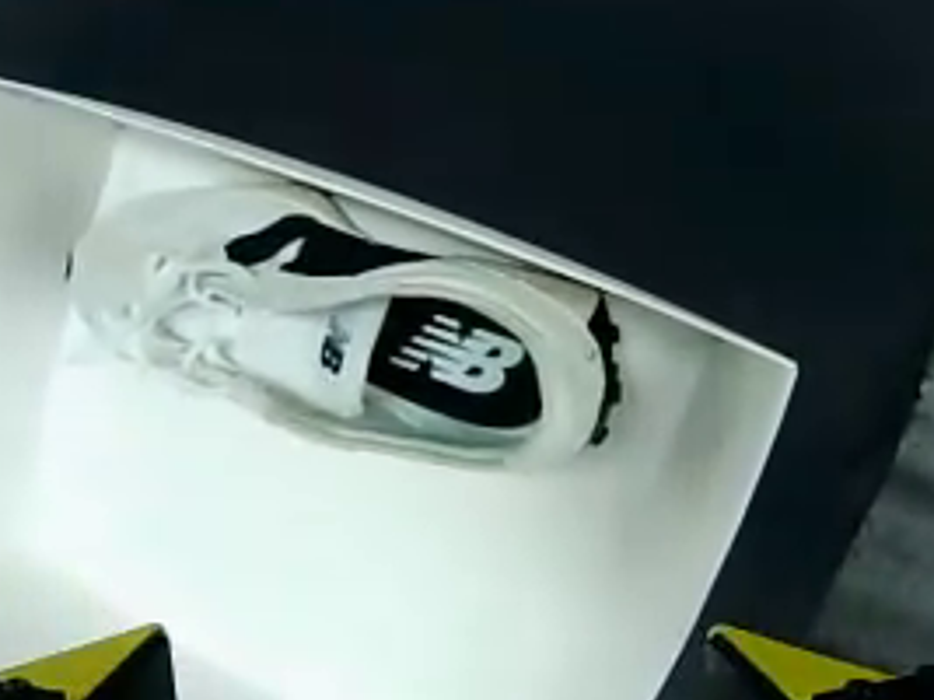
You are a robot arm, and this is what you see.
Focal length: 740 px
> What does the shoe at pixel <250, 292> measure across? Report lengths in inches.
3.4 inches.
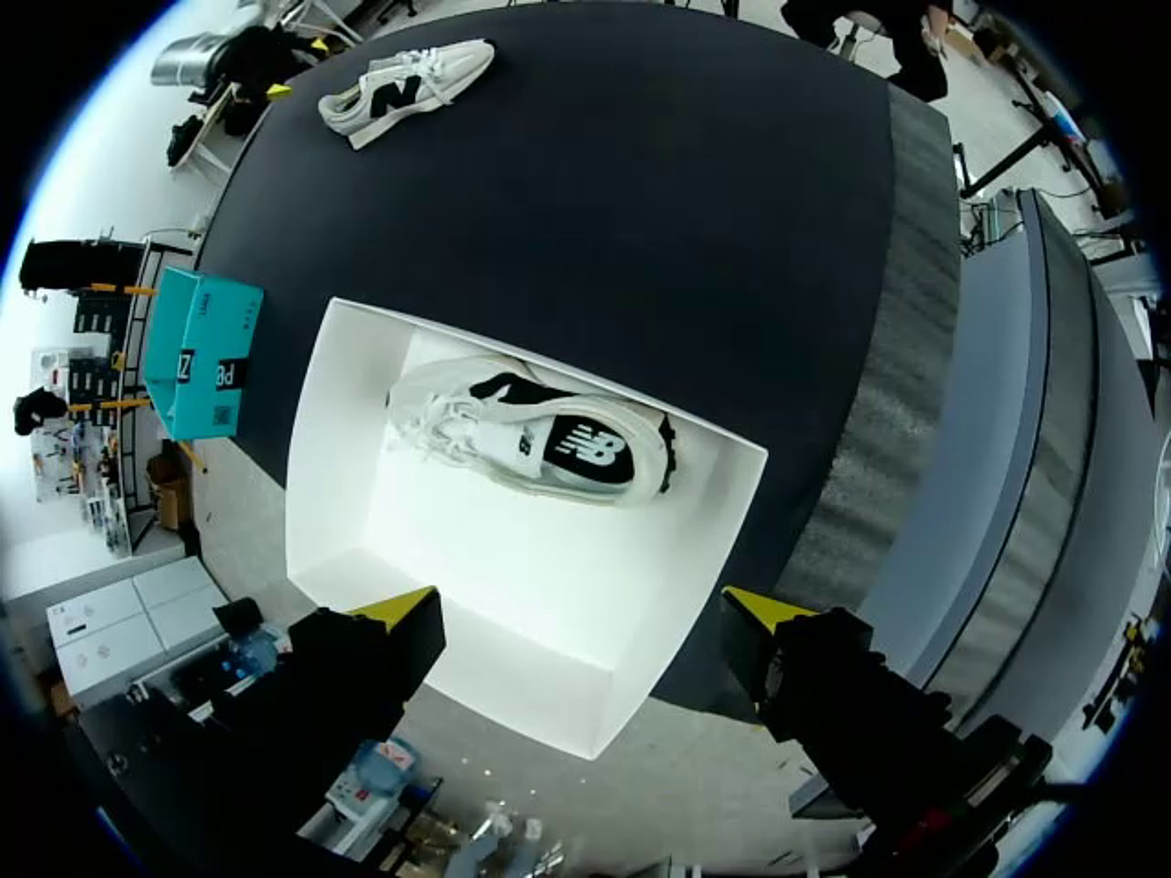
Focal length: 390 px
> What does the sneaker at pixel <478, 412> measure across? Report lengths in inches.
3.4 inches.
